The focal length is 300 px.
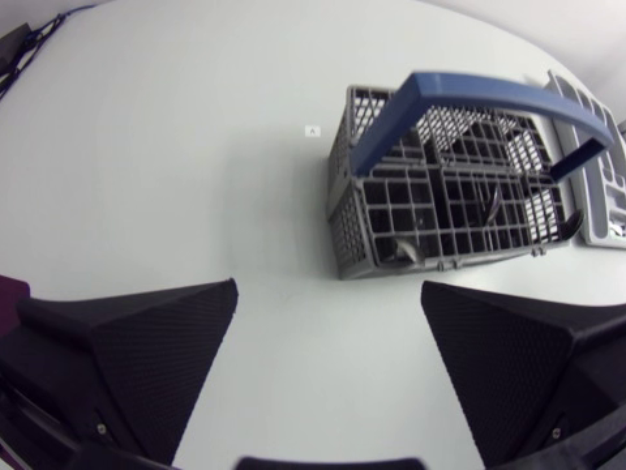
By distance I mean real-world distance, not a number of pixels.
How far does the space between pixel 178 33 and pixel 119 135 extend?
0.199 m

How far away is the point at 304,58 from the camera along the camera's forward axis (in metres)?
0.362

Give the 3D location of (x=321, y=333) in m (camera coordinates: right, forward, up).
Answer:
(0.008, 0.282, -0.098)

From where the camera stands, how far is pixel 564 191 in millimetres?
372

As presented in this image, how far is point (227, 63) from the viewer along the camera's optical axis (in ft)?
1.134

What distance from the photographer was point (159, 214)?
29.0cm

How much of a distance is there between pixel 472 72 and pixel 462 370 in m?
0.515

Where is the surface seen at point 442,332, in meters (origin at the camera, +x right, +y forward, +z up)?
(0.046, 0.096, -0.036)

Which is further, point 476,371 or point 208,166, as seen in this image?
point 208,166

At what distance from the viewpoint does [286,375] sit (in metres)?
0.268

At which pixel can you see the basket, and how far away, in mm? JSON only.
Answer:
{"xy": [447, 208], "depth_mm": 196}

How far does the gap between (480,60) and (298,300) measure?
527 mm

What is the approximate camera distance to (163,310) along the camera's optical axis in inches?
2.65

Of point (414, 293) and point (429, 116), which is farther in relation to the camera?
point (414, 293)

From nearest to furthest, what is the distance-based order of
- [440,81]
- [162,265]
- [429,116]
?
[440,81] < [429,116] < [162,265]

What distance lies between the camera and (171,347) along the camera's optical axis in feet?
0.228

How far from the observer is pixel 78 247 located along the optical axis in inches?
10.53

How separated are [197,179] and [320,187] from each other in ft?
0.447
